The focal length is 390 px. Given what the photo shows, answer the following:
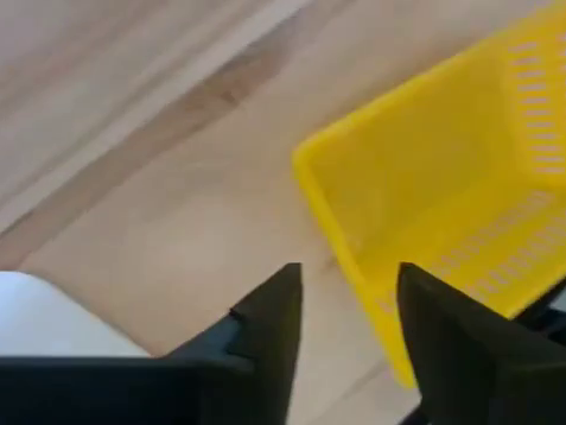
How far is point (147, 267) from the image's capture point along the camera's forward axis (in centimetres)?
17.4

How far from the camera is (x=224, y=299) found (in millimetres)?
188

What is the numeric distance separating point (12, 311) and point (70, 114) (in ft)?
0.268

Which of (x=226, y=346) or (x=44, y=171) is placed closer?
(x=226, y=346)

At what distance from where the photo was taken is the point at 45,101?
5.87 inches

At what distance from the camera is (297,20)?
0.168 meters

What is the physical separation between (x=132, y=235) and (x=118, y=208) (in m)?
0.013

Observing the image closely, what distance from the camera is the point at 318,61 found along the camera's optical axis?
0.175m

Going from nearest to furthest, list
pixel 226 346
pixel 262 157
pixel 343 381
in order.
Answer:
pixel 226 346 → pixel 262 157 → pixel 343 381

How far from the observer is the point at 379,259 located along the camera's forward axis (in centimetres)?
20.0

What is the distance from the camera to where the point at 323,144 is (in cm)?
17.8

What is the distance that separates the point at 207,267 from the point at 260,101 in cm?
7.9

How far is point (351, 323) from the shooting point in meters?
0.216

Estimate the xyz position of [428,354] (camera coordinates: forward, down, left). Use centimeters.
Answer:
(7.8, 3.0, -3.1)

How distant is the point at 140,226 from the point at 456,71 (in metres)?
0.172

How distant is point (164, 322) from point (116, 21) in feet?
0.414

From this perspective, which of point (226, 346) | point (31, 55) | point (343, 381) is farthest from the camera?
point (343, 381)

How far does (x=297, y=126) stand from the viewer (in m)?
0.179

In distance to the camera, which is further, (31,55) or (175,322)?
(175,322)

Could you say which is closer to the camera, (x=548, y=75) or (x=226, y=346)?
(x=226, y=346)

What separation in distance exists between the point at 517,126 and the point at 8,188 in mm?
250

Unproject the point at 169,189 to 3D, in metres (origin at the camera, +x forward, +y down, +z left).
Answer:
(0.169, -0.010, 0.048)

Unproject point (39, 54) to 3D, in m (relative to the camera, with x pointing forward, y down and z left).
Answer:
(0.145, -0.057, 0.086)
